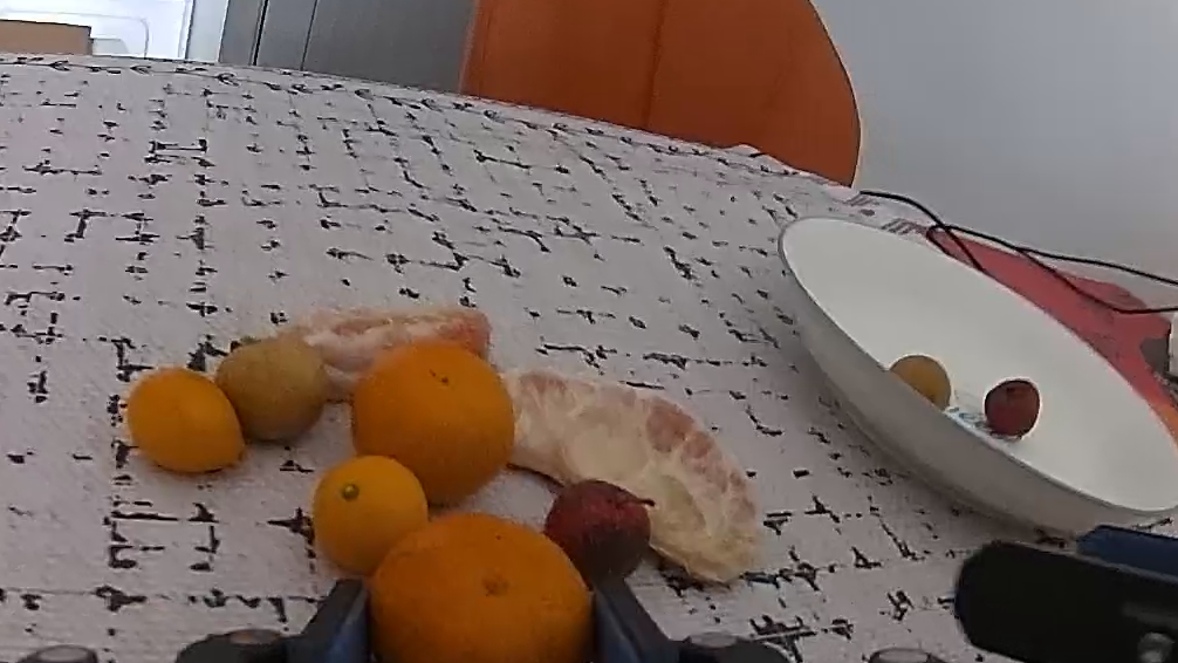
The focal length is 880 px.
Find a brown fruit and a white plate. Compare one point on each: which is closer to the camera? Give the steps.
Brown fruit: at (602, 524), depth ≈ 19.3 cm
White plate: at (882, 296), depth ≈ 37.0 cm
Compare the depths: 19.3 < 37.0
Closer: brown fruit
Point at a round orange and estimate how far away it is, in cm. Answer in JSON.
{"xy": [479, 608], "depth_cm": 13.4}
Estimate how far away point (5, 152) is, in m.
0.30
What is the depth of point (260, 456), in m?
0.21
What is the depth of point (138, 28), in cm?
144.0
